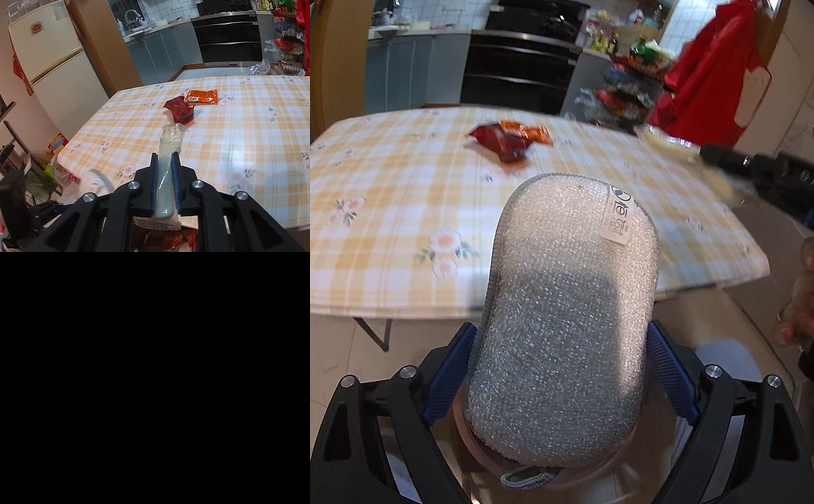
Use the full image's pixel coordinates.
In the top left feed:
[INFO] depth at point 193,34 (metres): 1.7
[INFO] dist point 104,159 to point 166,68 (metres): 1.6
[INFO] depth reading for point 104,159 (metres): 0.4
